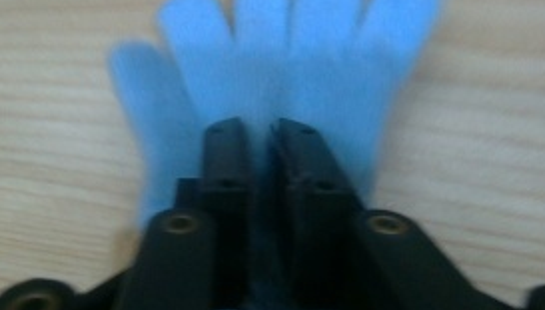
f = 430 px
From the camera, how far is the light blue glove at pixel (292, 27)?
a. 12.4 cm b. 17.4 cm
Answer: a.
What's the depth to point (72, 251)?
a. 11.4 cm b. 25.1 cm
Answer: a.
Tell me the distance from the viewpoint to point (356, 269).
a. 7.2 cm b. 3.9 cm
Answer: a.
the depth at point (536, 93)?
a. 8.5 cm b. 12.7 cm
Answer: b.
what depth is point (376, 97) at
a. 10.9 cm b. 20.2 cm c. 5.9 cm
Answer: a.
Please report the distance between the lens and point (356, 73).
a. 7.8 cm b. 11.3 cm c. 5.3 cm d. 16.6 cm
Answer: b.
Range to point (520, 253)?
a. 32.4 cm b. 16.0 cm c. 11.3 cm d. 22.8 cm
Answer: c.
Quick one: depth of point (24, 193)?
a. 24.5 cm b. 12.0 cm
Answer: b.
